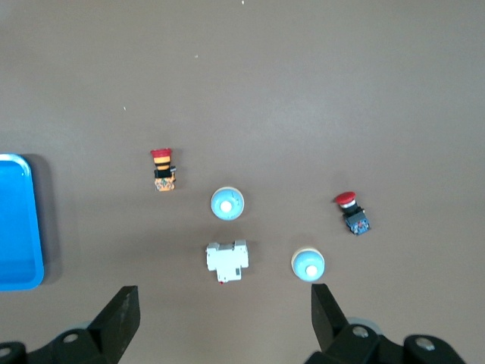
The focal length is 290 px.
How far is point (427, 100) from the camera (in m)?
0.546
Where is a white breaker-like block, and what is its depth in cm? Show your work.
Pixel: (228, 259)
Opposite edges: (207, 263), (247, 259)
Apparent span = sqrt((247 - 207)^2 + (263 - 259)^2) = 40 px
Actual span: about 7.7 cm
Distance = focal length * actual span / apparent span = 290 * 7.7 / 40 = 55.8 cm
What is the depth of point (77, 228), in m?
0.581
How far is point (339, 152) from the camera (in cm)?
56.0
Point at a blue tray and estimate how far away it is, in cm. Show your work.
Pixel: (20, 253)
Opposite edges: (21, 158), (21, 289)
Apparent span = 289 - 158 = 131 px
Actual span: about 25.3 cm
Distance = focal length * actual span / apparent span = 290 * 25.3 / 131 = 56.0 cm
